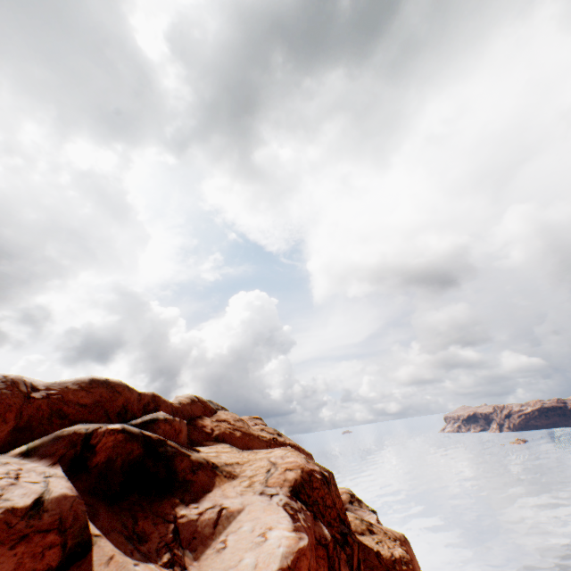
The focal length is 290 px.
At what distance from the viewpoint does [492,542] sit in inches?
2173

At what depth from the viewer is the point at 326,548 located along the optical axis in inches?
614

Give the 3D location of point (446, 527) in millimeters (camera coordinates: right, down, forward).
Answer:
(36206, 54459, 64188)

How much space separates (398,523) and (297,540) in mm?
78521

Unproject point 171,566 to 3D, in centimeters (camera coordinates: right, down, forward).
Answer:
(-492, 1212, 1234)

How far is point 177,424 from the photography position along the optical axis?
80.2ft

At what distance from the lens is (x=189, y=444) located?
26.2 meters

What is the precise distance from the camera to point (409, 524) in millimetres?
69062

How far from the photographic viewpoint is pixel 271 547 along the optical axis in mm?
13352

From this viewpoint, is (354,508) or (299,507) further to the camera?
(354,508)

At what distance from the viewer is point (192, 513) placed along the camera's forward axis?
15609mm

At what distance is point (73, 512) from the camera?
477 inches

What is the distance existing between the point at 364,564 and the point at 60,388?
26298mm

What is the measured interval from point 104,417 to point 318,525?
17.4 m

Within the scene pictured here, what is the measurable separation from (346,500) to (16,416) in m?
42.4

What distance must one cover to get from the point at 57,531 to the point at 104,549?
1972 millimetres

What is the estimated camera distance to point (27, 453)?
15727 mm

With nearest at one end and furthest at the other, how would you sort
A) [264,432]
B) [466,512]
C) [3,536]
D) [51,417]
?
1. [3,536]
2. [51,417]
3. [264,432]
4. [466,512]

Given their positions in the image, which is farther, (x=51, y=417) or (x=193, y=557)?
(x=51, y=417)

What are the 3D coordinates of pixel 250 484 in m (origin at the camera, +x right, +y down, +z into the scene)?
(-2.40, 13.50, 19.42)

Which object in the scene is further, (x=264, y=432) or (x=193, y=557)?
(x=264, y=432)

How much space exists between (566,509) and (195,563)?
90.8 m

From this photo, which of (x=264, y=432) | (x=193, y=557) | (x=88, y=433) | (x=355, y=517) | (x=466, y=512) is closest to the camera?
(x=193, y=557)
